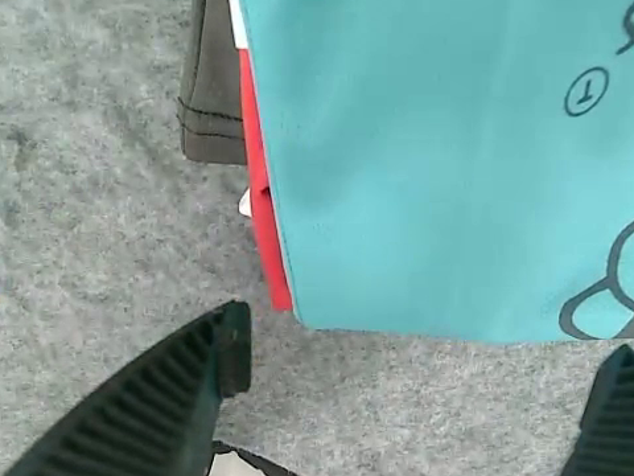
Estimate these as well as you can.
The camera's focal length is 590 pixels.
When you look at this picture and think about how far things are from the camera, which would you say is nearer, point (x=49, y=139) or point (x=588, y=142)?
Point (x=588, y=142).
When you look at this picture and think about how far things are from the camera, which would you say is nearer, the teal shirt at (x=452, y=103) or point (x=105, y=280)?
The teal shirt at (x=452, y=103).
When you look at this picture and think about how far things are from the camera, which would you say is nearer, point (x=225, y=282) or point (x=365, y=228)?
Point (x=365, y=228).
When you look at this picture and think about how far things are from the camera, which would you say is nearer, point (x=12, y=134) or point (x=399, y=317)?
Point (x=399, y=317).
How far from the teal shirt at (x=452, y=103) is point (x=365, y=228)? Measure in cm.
Around 3.5 cm.
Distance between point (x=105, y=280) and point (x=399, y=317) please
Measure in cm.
Around 12.0 cm.
